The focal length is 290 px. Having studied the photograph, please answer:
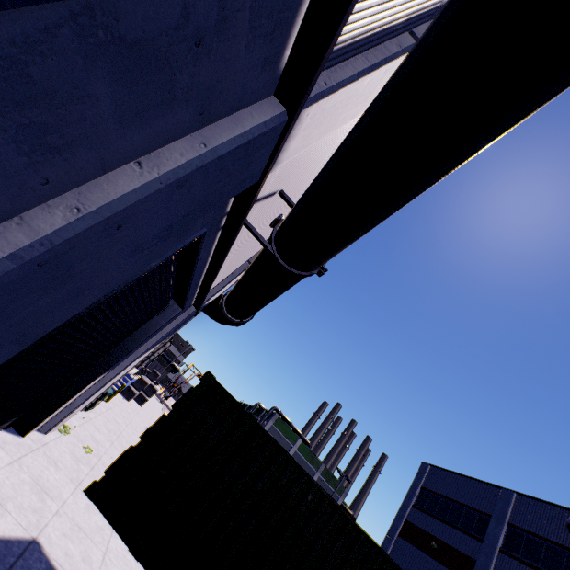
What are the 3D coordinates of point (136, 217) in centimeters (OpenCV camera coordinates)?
(-103, -47, 202)

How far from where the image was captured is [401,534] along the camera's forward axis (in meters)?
26.0

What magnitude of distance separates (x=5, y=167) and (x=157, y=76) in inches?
32.6

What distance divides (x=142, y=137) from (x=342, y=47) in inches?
83.5

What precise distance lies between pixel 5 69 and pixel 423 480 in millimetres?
36903

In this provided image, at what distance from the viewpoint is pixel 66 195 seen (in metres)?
1.67

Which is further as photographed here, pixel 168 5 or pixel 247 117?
pixel 247 117

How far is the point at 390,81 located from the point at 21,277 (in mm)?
3079

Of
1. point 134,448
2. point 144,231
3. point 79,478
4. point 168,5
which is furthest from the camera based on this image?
point 79,478

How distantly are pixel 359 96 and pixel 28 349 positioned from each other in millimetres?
4614

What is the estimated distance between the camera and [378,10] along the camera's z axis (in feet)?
8.71

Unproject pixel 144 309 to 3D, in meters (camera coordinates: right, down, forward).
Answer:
(-3.16, 0.55, 6.59)

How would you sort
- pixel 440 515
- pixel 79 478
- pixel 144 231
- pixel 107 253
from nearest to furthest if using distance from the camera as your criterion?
pixel 107 253 < pixel 144 231 < pixel 79 478 < pixel 440 515

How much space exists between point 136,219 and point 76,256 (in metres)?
0.44

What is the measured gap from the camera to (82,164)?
1.59 meters

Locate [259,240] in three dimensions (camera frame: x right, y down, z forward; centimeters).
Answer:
(-44, -77, 509)

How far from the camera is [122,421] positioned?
613 inches

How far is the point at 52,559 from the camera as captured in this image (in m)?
4.50

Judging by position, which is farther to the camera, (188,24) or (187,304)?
(187,304)

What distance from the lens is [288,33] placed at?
6.52ft

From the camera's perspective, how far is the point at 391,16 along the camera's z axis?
294 cm

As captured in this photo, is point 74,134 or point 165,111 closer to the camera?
point 74,134

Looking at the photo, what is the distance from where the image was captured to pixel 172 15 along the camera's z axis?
51.1 inches
